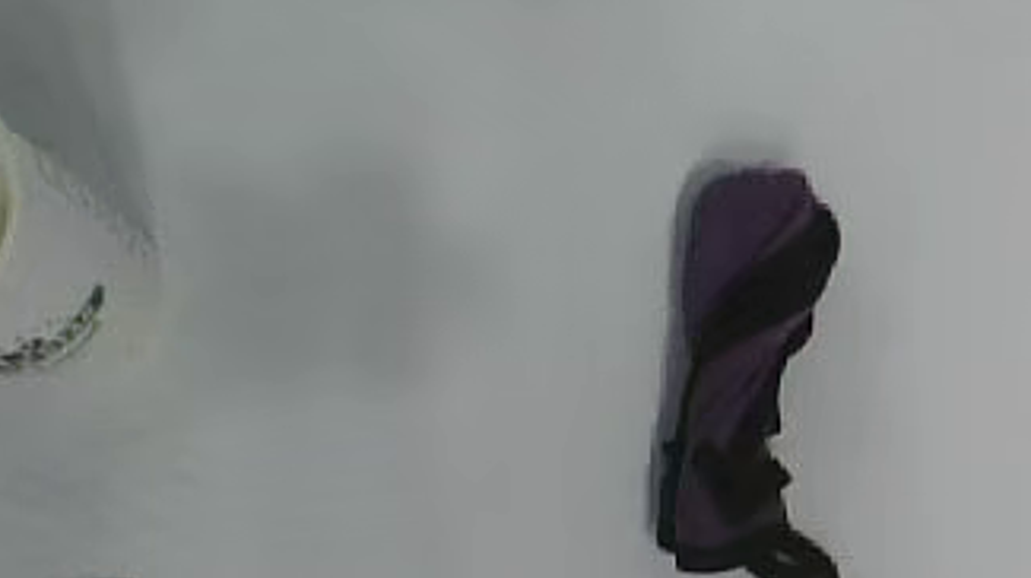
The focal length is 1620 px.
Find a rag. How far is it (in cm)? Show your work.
Pixel: (734, 382)
Endpoints: (742, 163), (745, 572)
Size in the image = √((745 − 742)² + (572 − 163)²) = 409 px
True size ≈ 12.7 cm
Depth = focal length × true size / size in the image = 1620 × 12.7 / 409 = 50.3 cm
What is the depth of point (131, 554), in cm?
51.5
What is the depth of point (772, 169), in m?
0.507
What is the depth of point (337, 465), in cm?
51.2
